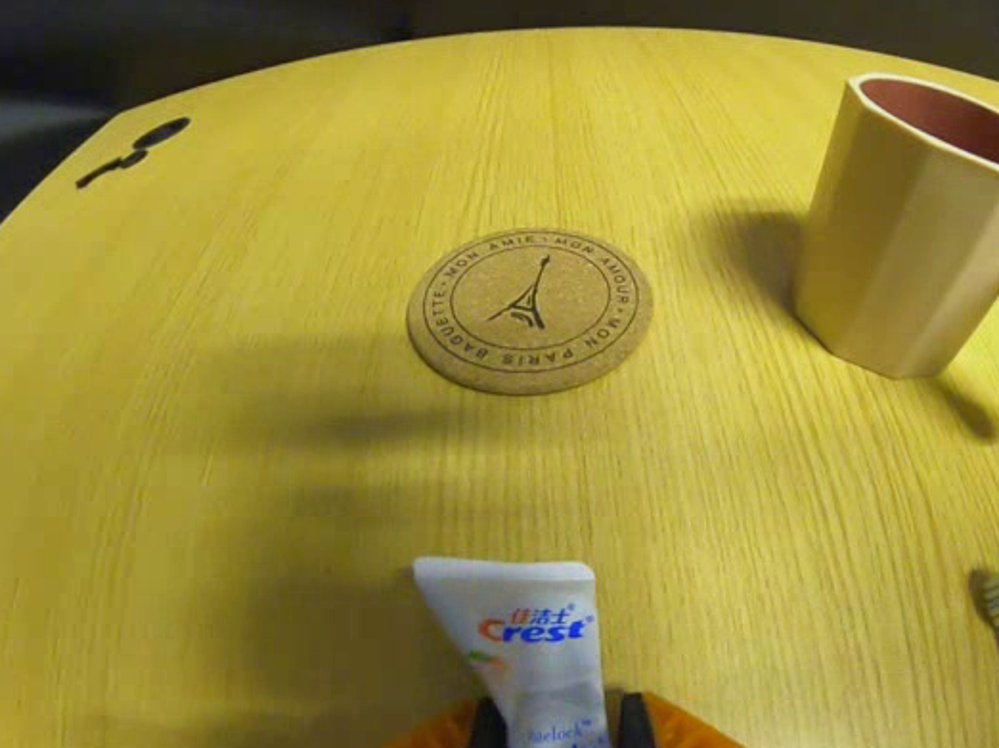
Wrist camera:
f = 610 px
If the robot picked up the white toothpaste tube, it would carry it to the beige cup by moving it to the right in the frame.
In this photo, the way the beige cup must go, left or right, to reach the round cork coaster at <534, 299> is left.
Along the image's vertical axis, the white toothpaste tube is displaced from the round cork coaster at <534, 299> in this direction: down.
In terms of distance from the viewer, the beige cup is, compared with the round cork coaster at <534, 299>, closer.
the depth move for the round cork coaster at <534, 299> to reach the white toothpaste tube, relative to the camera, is closer
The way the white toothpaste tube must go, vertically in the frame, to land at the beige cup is up.
